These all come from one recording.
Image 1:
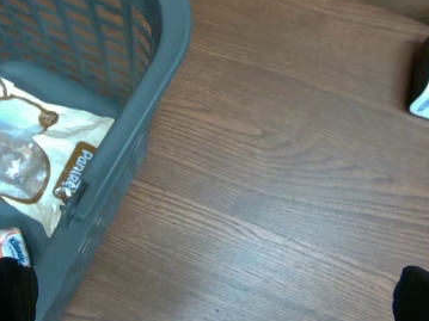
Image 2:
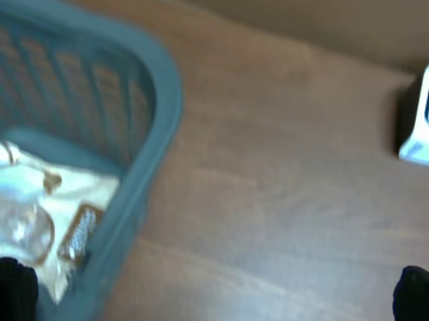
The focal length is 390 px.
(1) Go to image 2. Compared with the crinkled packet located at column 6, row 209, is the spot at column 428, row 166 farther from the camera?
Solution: yes
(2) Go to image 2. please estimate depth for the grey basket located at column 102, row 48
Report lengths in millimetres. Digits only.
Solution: 287
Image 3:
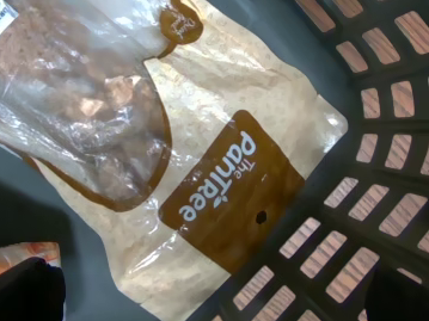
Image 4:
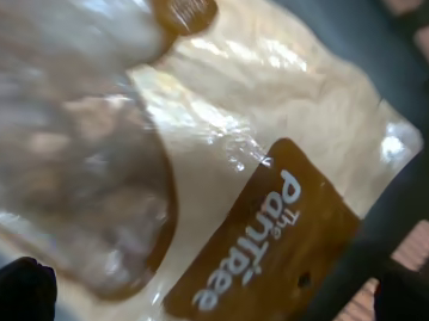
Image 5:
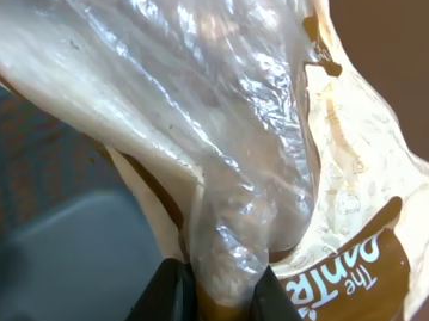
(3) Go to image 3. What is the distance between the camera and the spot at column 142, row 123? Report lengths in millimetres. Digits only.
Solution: 182
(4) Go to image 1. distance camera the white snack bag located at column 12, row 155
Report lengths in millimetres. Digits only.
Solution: 426
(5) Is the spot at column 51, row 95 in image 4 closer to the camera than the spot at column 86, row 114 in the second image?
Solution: yes
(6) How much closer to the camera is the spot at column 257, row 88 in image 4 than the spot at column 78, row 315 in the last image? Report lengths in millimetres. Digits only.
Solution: 317
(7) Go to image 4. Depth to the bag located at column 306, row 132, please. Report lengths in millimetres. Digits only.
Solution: 134
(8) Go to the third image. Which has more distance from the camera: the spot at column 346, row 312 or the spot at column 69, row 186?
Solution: spot at column 69, row 186
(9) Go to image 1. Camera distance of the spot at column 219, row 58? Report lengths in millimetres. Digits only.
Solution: 542
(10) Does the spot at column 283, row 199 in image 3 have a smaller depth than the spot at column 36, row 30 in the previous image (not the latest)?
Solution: no
